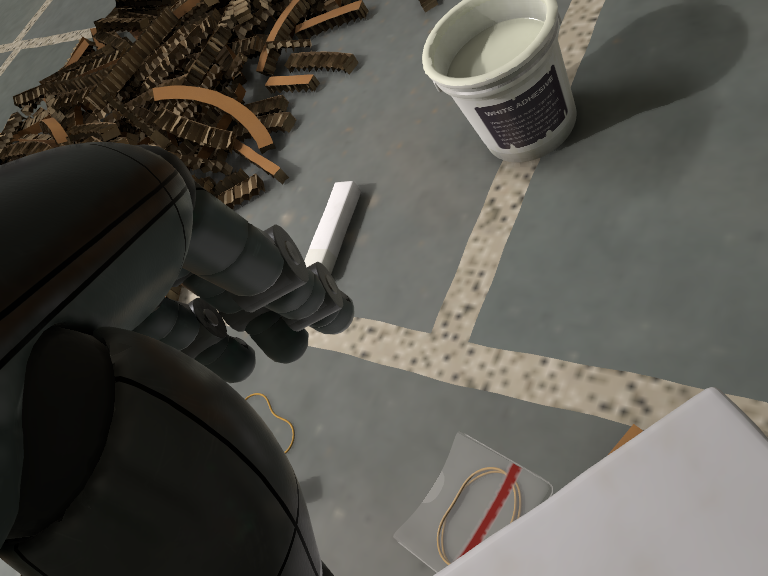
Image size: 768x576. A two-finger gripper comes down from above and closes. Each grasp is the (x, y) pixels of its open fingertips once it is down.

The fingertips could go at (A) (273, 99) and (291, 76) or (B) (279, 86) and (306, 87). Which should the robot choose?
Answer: A

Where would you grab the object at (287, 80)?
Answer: [[283, 102], [301, 72]]

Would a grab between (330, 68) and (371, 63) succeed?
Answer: No

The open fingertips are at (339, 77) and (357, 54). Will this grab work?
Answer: Yes

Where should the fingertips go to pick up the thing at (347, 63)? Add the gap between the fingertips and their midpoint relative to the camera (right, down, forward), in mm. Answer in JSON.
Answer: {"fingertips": [[343, 83], [355, 48]], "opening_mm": 69, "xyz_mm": [-48, -310, 959]}

